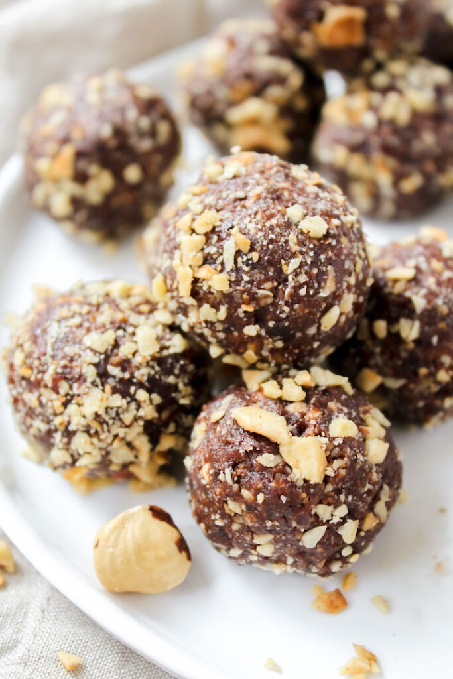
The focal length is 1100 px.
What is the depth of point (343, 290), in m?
0.162
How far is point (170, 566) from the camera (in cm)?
16.7
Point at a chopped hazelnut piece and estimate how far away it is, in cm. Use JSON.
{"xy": [262, 423], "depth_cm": 15.9}
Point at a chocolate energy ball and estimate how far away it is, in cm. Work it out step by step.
Position in the image: (262, 261)
Endpoints: (170, 208), (356, 320)
Span in the image = √((356 − 170)² + (320 − 208)²) = 217 px
Real span ≈ 3.2 cm
Depth = focal length × real span / span in the image = 1100 × 3.2 / 217 = 16.2 cm
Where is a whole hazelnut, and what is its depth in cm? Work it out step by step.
Position in the image: (141, 552)
Endpoints: (93, 553), (189, 552)
Span in the image = √((189 − 93)² + (553 − 552)²) = 96 px
Real span ≈ 1.4 cm
Depth = focal length × real span / span in the image = 1100 × 1.4 / 96 = 16.0 cm
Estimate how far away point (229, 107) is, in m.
0.219
